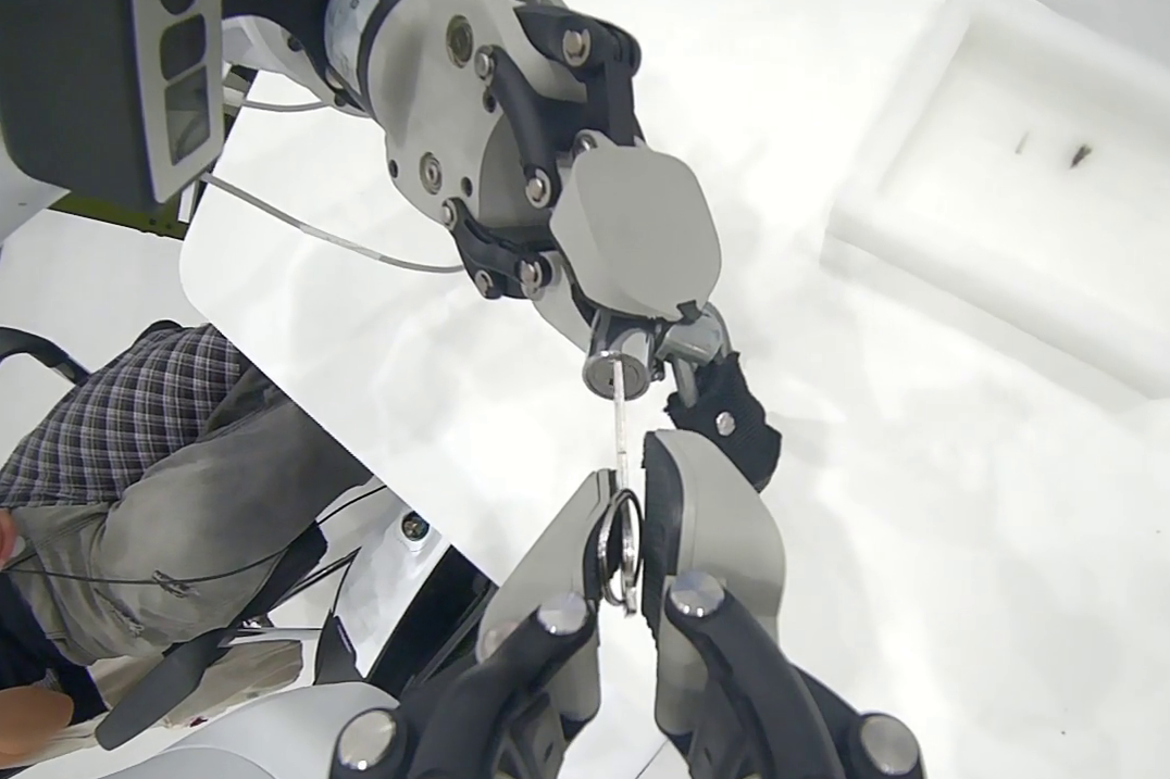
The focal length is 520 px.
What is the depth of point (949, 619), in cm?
38.7
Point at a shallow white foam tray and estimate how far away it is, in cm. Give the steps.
Pixel: (1035, 170)
Endpoints: (1011, 323), (1146, 60)
Apparent size = sqrt((1146 - 1011)^2 + (323 - 60)^2) = 296 px
Physical size: about 17.0 cm
Depth = focal length * physical size / apparent size = 520 * 17.0 / 296 = 29.9 cm
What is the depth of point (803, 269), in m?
0.385
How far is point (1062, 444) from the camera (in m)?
0.354
